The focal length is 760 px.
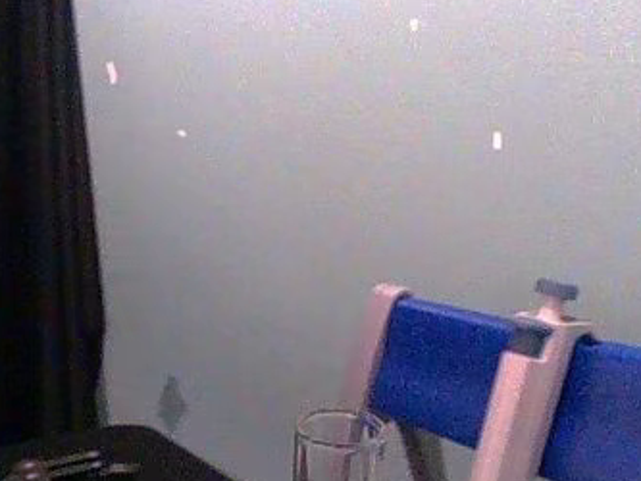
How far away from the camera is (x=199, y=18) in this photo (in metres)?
0.814

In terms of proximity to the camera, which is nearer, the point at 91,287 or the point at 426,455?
the point at 426,455

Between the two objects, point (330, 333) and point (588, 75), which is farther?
point (330, 333)

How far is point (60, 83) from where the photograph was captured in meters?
1.047

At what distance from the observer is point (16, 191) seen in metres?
1.043

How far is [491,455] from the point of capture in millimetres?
336

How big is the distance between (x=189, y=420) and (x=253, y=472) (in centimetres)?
13.9

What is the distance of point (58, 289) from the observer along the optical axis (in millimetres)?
1042

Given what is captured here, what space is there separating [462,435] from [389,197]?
0.257m

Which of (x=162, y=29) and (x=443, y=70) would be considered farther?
(x=162, y=29)

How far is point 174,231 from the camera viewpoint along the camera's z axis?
2.925 feet

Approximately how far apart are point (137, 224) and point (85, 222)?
5.39 inches

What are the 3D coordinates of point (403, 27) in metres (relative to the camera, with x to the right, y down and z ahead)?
(0.061, -0.157, 0.582)

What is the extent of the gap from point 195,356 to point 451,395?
0.526m

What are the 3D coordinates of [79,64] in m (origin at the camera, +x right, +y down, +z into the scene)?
(-0.334, -0.243, 1.062)

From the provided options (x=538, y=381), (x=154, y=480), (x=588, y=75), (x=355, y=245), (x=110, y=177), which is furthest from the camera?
(x=110, y=177)

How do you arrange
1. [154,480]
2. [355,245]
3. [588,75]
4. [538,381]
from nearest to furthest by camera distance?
1. [538,381]
2. [588,75]
3. [355,245]
4. [154,480]

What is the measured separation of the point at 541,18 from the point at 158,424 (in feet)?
2.294

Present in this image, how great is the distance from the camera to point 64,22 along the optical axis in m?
1.051

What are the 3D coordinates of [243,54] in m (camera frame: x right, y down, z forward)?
(-0.076, -0.179, 0.754)

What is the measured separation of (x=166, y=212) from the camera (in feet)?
2.953

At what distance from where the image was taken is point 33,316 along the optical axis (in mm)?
1051

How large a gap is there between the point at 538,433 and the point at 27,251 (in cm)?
88.3
